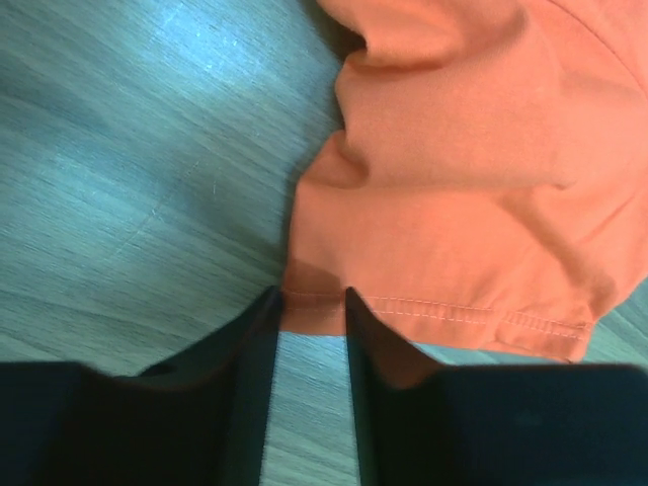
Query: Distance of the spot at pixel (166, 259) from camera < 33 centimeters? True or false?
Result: True
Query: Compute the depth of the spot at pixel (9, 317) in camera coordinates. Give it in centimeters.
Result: Around 13.3 centimeters.
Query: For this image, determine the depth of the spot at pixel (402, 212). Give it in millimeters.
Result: 147 millimeters, roughly.
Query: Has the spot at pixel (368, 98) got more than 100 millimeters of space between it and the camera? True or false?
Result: True
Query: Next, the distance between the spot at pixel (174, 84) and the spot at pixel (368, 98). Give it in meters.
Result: roughly 0.061 meters
